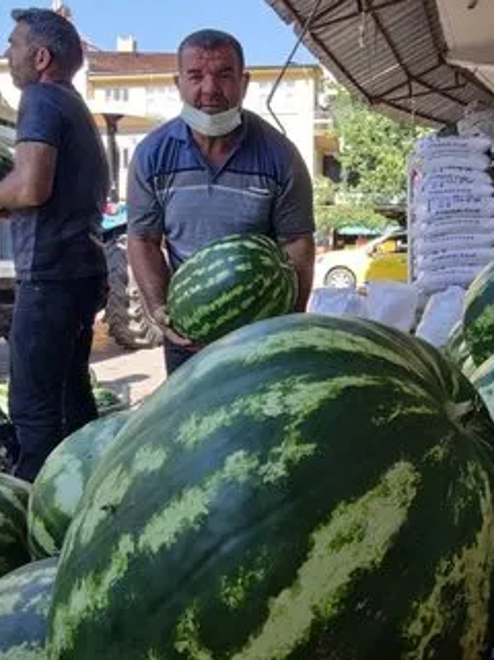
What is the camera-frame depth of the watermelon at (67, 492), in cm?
169.0
